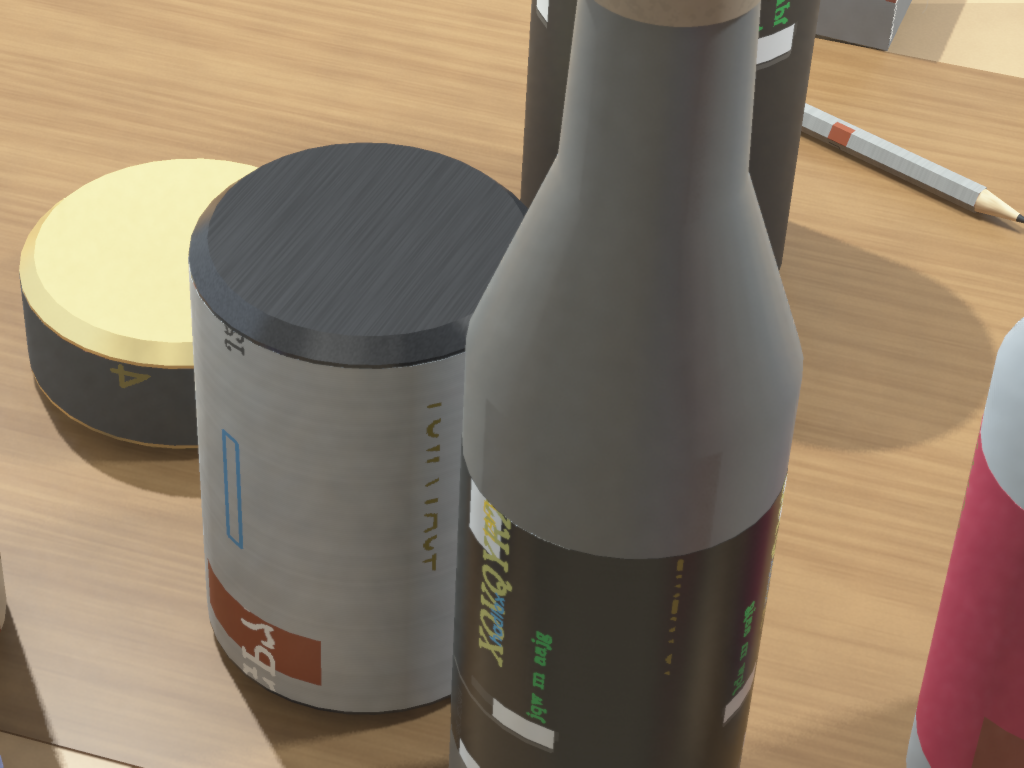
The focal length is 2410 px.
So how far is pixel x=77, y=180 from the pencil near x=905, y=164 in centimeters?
24.0 cm
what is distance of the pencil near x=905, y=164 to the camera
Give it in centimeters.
70.4 cm
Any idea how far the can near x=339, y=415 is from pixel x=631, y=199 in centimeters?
11.2 cm
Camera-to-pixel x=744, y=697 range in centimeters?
46.7 cm
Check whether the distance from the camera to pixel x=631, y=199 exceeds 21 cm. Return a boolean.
true
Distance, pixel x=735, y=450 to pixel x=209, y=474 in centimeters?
14.9 cm
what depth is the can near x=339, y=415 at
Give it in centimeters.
47.9 cm
